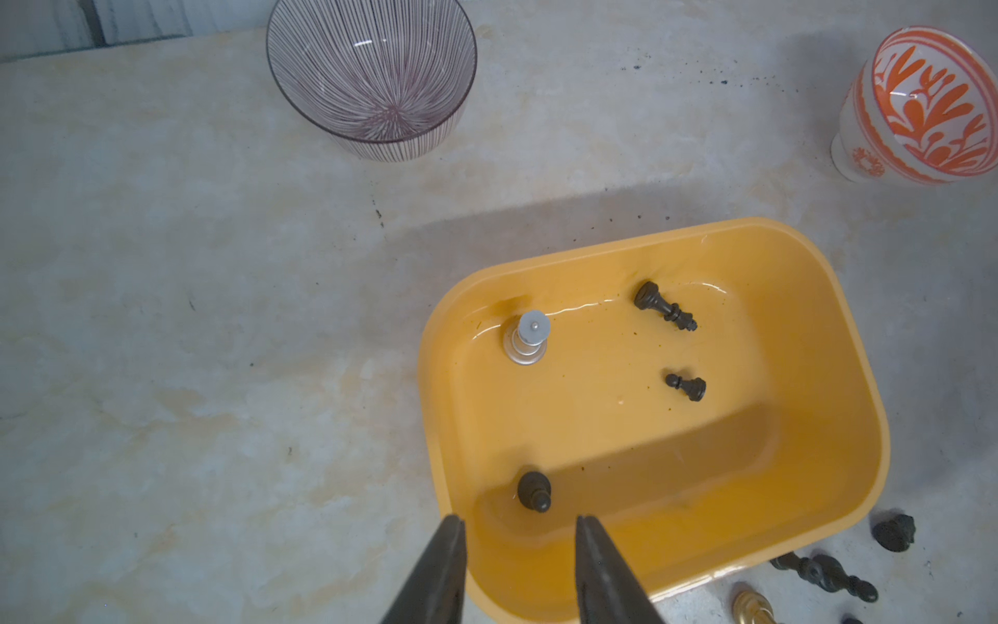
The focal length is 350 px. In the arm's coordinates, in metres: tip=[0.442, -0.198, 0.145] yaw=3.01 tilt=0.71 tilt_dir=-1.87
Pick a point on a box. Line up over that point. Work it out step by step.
Box: pixel (594, 427)
Spot straight below the gripper: (480, 461)
Gap right in the picture ≈ 0.075 m
Gap up in the picture ≈ 0.018 m
Picture right, in the arm's axes = (cos(yaw), sin(yaw)) = (cos(3.01), sin(3.01)) = (-0.991, 0.131)
Picture up, in the arm's axes = (-sin(yaw), cos(yaw)) = (-0.131, -0.991)
Move = gap right × picture right + gap up × picture up = 0.075 × (-0.991, 0.131) + 0.018 × (-0.131, -0.991) = (-0.077, -0.008) m
New position = tip + move = (0.442, -0.198) + (-0.077, -0.008) = (0.365, -0.206) m
Length of the move = √((-0.077)² + (-0.008)²) = 0.077 m
Already lined up (within 0.02 m)? 0.077 ≥ 0.02, so no
